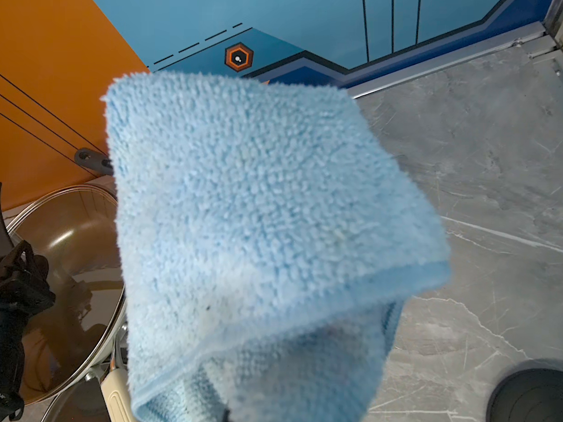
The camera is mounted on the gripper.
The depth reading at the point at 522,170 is 15.6 inches.
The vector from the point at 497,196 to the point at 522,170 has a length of 1.7 inches.
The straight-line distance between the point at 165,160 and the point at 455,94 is 19.6 inches.
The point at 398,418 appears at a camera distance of 13.2 inches.
